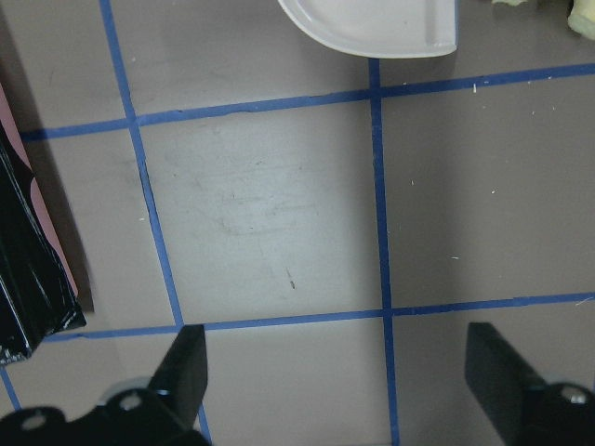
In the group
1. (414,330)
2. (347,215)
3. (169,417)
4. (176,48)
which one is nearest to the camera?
(169,417)

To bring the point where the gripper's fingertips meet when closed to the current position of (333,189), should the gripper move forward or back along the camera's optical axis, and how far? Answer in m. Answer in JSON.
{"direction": "forward", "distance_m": 0.283}

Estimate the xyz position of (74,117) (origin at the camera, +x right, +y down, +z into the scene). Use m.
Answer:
(-0.227, -0.103, 0.427)

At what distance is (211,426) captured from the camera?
554 mm

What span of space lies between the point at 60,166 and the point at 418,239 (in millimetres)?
377

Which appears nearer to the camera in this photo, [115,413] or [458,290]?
[115,413]

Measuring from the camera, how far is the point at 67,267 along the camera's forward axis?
0.469m

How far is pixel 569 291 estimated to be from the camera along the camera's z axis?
1.542ft

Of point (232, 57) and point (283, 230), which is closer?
point (232, 57)

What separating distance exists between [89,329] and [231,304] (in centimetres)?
17.4

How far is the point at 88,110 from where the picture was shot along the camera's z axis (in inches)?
16.71

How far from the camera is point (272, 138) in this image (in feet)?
1.400

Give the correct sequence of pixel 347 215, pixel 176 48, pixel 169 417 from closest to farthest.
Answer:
pixel 169 417
pixel 176 48
pixel 347 215

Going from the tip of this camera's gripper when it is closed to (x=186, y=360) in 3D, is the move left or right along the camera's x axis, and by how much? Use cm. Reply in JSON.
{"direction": "left", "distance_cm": 4.4}

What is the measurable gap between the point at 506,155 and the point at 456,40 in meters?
0.122

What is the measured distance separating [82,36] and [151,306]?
0.286m

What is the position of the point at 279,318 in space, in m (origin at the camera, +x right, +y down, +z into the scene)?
(-0.029, 0.110, 0.496)

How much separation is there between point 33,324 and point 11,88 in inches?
9.00

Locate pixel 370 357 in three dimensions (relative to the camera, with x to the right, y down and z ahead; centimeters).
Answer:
(7.7, 15.8, 50.8)

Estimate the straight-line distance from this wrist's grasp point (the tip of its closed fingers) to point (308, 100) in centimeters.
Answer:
29.8

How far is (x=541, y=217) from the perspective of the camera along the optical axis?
44.4 cm

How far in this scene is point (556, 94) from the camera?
403 mm

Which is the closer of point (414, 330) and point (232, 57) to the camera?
point (232, 57)

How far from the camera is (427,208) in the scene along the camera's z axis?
1.460 ft

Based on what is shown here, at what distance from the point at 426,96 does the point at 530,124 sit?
0.104 m

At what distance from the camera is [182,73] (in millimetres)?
410

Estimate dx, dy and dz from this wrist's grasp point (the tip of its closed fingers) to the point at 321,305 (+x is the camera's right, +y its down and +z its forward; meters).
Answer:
(0.007, 0.055, 0.329)
